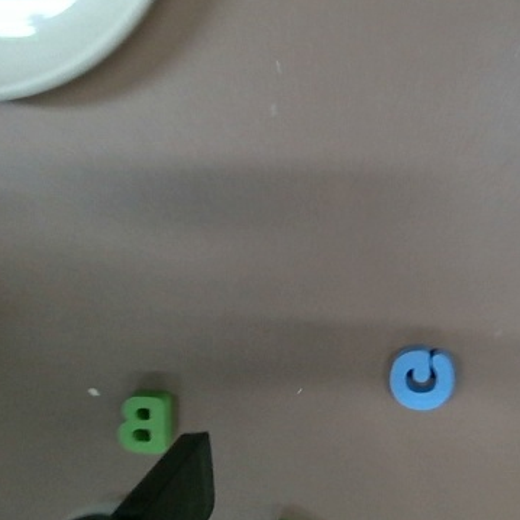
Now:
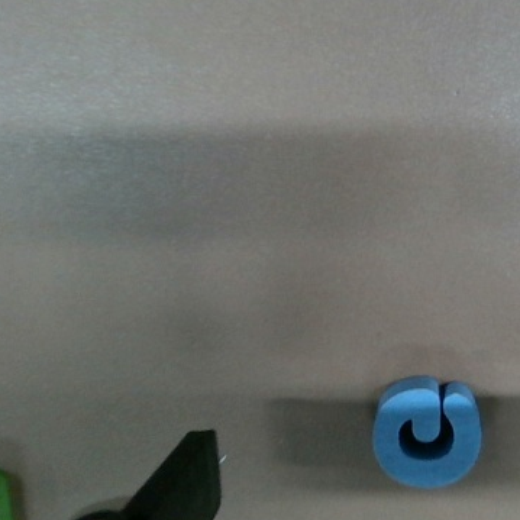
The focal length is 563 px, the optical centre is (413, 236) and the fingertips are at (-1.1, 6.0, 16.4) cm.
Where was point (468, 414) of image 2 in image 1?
[446, 367]
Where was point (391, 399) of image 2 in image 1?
[402, 355]
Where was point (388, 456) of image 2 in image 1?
[399, 389]
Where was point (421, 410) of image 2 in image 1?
[419, 363]
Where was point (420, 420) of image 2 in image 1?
[418, 369]
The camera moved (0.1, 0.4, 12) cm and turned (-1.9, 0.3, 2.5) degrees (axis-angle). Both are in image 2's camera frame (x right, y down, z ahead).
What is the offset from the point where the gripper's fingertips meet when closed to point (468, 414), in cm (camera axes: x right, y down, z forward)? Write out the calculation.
In image 1: (446, 367)
Lens distortion: small
With the camera's turn undone = (446, 367) rotated by (1.9, -0.3, -2.5) degrees = (448, 346)
Parallax in y = 346 - 414 = -68 px
Pixels from centre = 346 - 236 = 110 px
Depth = (focal length · move down - pixels from centre · move ahead) / parallax = (563 · 0.4 - 110 · 12) / (-68) = (225.2 - 1320) / (-68) = -1094.8 / (-68) = 16.1 cm
Right of the camera = (x - centre x) · depth / focal length = (468 - 413) · 16.1 / 563 = 1.6 cm
Down from the camera = (y - centre y) · depth / focal length = (414 - 236) · 16.1 / 563 = 5.1 cm
From the fingertips = (right, down, depth) - fingertips = (1.6, 5.1, 16.1) - (-1.1, 6.0, 16.4) = (2.7, -0.9, -0.3) cm
Between the fingers? maybe
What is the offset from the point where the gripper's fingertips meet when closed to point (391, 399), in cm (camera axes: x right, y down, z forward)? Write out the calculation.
In image 1: (402, 355)
Lens distortion: small
With the camera's turn undone = (402, 355) rotated by (1.9, -0.3, -2.5) degrees = (404, 336)
Parallax in y = 336 - 399 = -63 px
Pixels from centre = 336 - 236 = 100 px
Depth = (focal length · move down - pixels from centre · move ahead) / parallax = (563 · 0.4 - 100 · 12) / (-63) = (225.2 - 1200) / (-63) = -974.8 / (-63) = 15.5 cm
Right of the camera = (x - centre x) · depth / focal length = (391 - 413) · 15.5 / 563 = -0.6 cm
Down from the camera = (y - centre y) · depth / focal length = (399 - 236) · 15.5 / 563 = 4.5 cm
From the fingertips = (right, down, depth) - fingertips = (-0.6, 4.5, 15.5) - (-1.1, 6.0, 16.4) = (0.5, -1.5, -0.9) cm
Between the fingers? maybe
